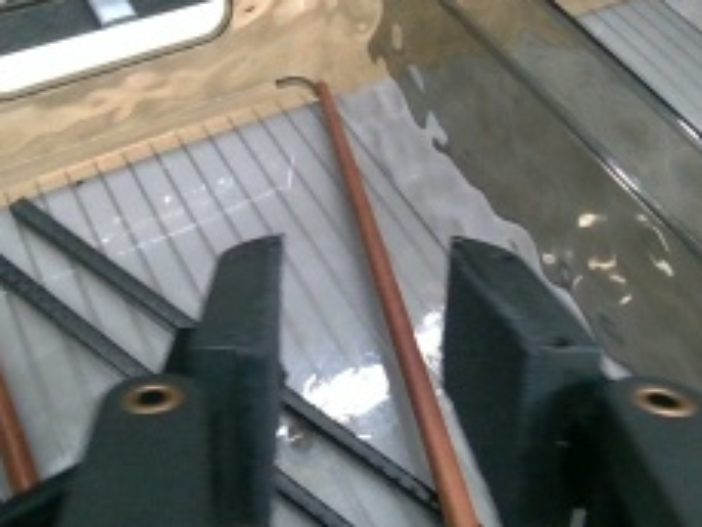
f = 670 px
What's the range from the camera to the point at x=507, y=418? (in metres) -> Approx. 0.082 m.
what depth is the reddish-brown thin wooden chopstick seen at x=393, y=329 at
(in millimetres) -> Approx. 201 mm.
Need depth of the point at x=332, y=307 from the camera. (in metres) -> Approx. 0.206 m.
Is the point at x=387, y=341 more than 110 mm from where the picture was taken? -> Yes.
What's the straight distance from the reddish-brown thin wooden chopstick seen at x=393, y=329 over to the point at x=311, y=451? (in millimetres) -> Approx. 44 mm.
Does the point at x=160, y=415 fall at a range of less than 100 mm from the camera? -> Yes.
